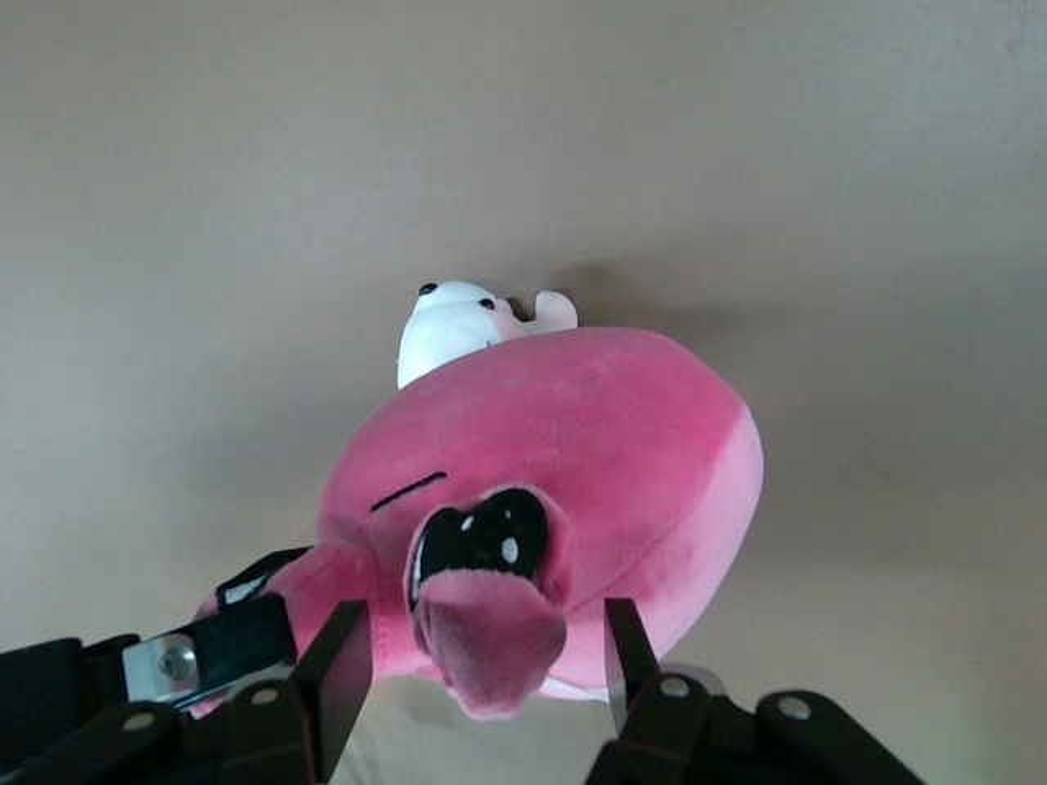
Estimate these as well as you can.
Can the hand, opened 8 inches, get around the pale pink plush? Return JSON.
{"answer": true}

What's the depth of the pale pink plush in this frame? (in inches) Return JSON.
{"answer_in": 8.0}

